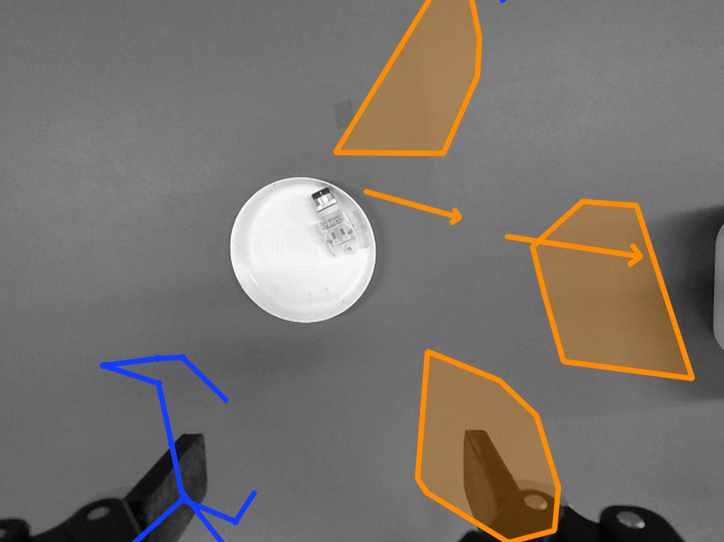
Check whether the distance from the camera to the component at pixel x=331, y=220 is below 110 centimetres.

yes

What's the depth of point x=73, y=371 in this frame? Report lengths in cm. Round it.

That's 62 centimetres.

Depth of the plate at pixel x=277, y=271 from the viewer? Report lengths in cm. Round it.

The depth is 57 centimetres.

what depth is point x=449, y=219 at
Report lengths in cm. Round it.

Depth: 55 centimetres.

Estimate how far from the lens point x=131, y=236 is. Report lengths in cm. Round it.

That's 58 centimetres.

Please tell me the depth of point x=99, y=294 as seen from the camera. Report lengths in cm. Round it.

Roughly 59 centimetres from the viewpoint.

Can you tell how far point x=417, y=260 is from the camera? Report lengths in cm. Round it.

It's about 56 centimetres away.

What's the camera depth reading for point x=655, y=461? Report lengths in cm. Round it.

Estimated at 60 centimetres.

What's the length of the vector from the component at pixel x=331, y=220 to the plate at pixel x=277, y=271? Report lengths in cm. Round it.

approx 10 centimetres

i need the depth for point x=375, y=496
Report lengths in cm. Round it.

Close to 63 centimetres.

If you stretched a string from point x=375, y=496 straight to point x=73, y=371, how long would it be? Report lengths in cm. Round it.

Somewhere around 47 centimetres.

